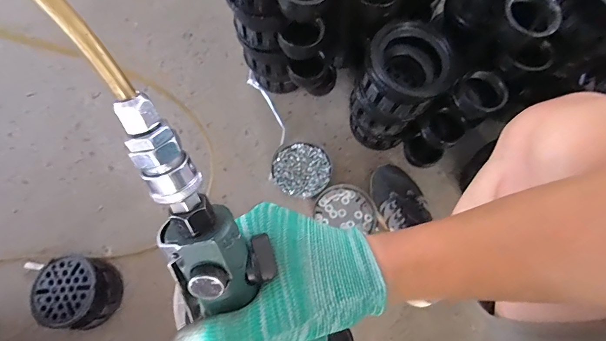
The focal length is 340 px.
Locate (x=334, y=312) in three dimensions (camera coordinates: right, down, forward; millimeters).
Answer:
(18, 83, 202)

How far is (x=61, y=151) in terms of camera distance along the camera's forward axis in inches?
31.34

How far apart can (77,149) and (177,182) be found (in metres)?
0.788

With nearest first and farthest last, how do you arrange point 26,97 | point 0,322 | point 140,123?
point 140,123
point 0,322
point 26,97

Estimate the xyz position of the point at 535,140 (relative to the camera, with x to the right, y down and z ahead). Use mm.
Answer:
(207, -27, 307)

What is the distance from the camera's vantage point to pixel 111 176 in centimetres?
77.5

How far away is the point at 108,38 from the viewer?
2.805ft

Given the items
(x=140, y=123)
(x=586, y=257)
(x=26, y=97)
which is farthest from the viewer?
(x=26, y=97)

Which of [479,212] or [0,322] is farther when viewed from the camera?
[0,322]

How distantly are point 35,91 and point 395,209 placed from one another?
34.38 inches

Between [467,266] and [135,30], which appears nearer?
[467,266]

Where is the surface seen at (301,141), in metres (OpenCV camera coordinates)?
(-0.003, -0.066, 0.792)

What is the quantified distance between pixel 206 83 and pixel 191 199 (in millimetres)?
734

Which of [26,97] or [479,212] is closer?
[479,212]

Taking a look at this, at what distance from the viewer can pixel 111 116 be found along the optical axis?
816mm

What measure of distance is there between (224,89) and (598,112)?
0.718m

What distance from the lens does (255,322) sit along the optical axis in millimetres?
188

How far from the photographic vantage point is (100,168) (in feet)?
2.564

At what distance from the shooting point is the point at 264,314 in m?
0.191

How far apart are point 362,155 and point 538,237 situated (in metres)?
0.588

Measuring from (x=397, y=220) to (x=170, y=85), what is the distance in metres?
0.613

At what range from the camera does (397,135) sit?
72.0cm

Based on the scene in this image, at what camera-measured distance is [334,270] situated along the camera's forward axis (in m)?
0.209
